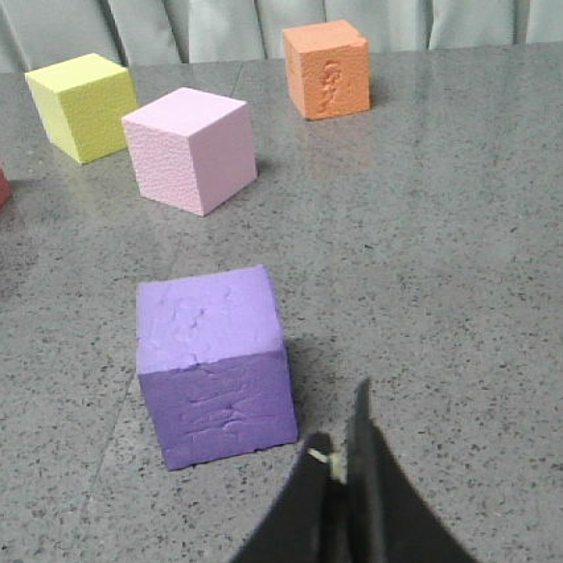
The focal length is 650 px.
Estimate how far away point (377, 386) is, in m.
0.318
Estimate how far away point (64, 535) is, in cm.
26.6
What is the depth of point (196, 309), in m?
0.280
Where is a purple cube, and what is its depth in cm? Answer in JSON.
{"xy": [212, 356], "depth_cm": 25.8}
